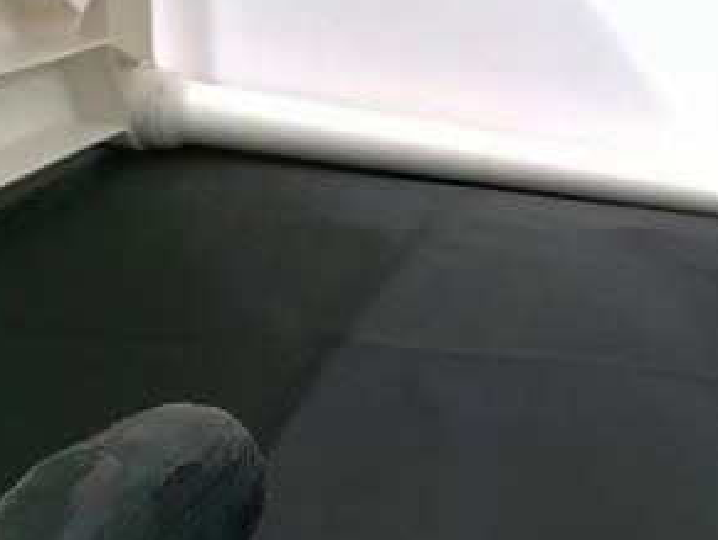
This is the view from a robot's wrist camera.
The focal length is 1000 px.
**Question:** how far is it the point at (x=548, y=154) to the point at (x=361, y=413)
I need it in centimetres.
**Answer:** 32.0

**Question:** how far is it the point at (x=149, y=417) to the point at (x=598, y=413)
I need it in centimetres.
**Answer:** 26.5

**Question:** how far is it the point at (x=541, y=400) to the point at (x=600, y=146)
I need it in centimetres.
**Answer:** 31.3

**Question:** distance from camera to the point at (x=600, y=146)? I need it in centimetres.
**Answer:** 61.6

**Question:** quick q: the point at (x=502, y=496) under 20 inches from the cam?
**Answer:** yes

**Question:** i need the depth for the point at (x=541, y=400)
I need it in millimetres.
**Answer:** 342

